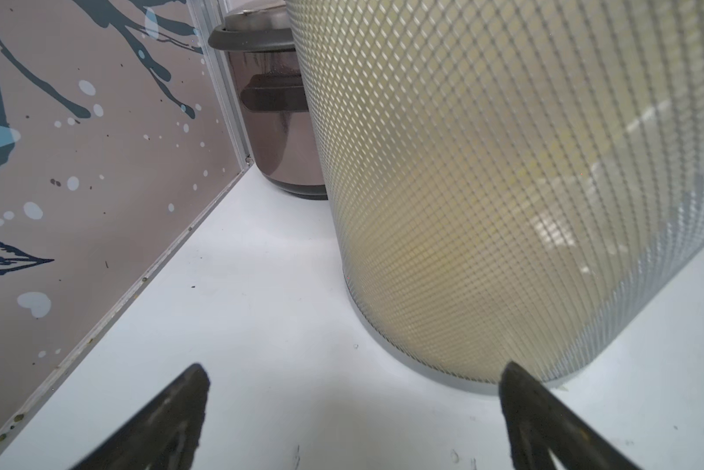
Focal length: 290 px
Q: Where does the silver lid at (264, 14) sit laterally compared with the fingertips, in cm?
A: Left by 8.0 cm
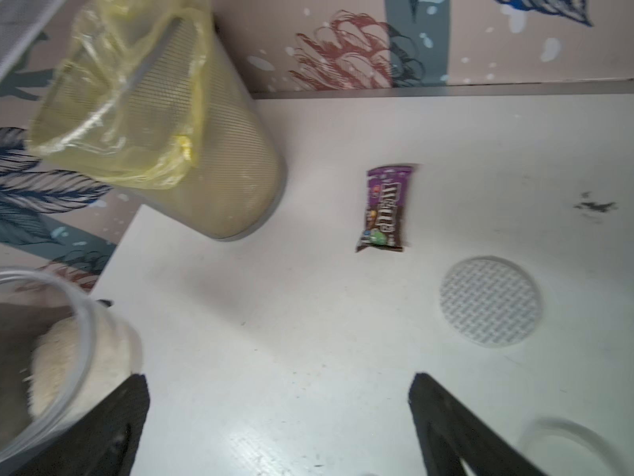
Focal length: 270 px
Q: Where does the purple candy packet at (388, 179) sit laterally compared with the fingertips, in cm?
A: Right by 15.1 cm
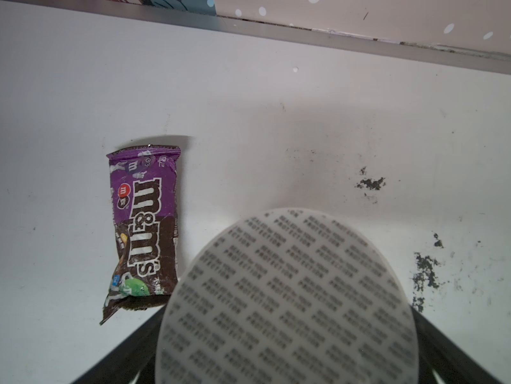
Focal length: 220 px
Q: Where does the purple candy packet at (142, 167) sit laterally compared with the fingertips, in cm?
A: Left by 12.2 cm
